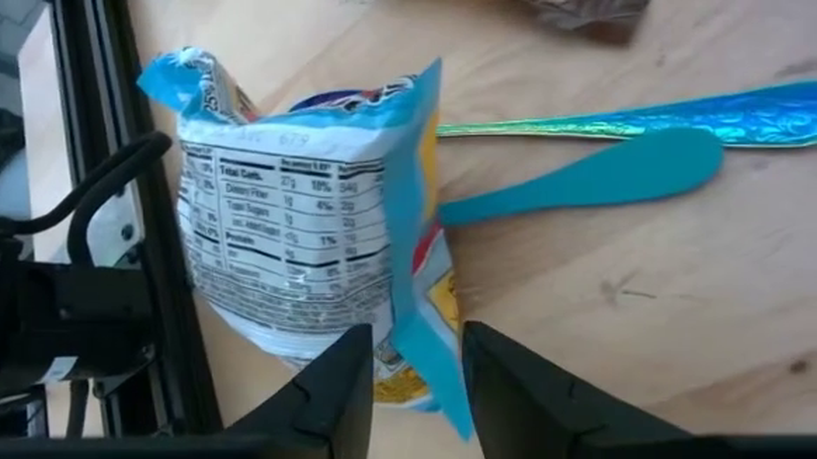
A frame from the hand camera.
Query: Suppose a hand presses on the camera-view left side of the teal handle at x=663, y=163 and shoves it sideways; will the teal handle go toward the gripper or away from the gripper?
Result: away from the gripper
Query: Suppose the picture is mirrored top-to-bottom. Is the thin food packet at x=316, y=246 then to the right or left of the teal handle?
Result: left
Query: If this photo were flipped upside down, would the teal handle appear below the thin food packet at x=316, y=246?
Result: yes
